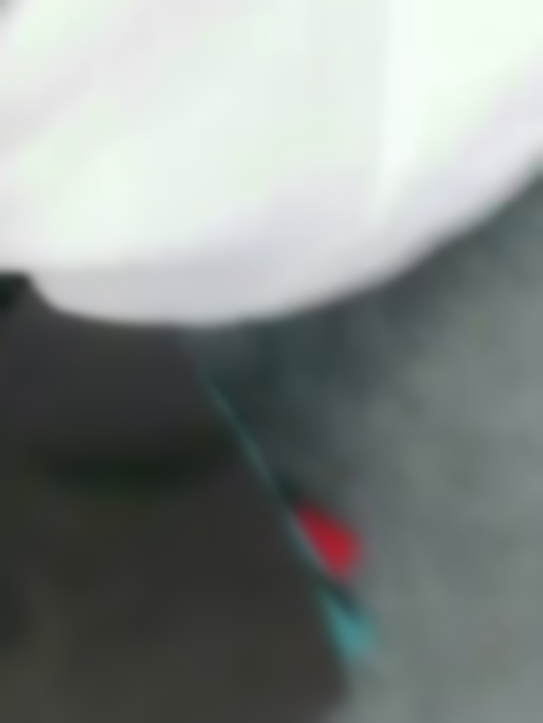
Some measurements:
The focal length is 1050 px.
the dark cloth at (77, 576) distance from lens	31.0 cm
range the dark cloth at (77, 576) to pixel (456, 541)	13.7 cm
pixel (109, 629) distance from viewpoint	31.9 cm
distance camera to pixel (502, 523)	37.3 cm
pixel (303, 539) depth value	32.7 cm
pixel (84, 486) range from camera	29.8 cm
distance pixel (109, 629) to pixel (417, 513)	11.4 cm
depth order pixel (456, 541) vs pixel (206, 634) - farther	Pixel (456, 541)
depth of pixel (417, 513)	37.0 cm
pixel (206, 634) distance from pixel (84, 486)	6.2 cm
